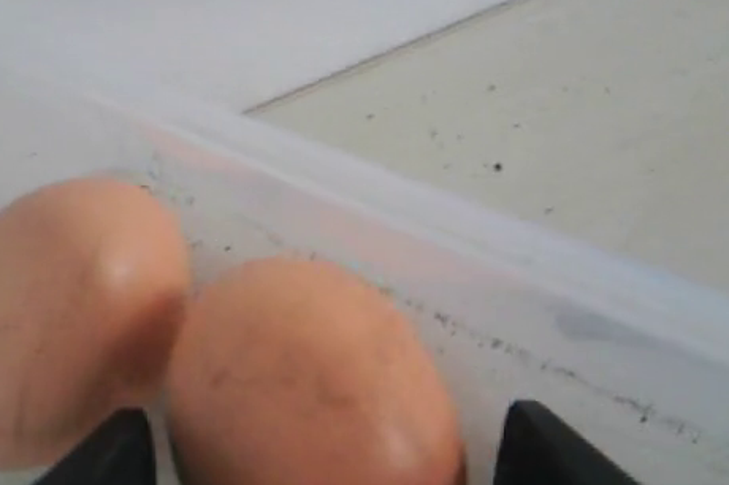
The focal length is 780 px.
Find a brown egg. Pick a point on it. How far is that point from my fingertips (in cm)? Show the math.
Where the fingertips would meet: pixel (326, 461), depth ~ 12.0 cm
Brown egg: pixel (317, 444), depth ~ 10.0 cm
Forward = object depth - fingertip depth = 10.0 - 12.0 = -2.0 cm
Right of the fingertips ~ -0.1 cm
Down from the fingertips ~ -0.7 cm
Total distance = sqrt(forward**2 + right**2 + down**2) = sqrt((-2.0)**2 + (-0.1)**2 + (-0.7)**2) = 2.1 cm
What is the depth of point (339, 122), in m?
0.17
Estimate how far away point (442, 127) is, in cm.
16.3
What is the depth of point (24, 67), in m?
0.17
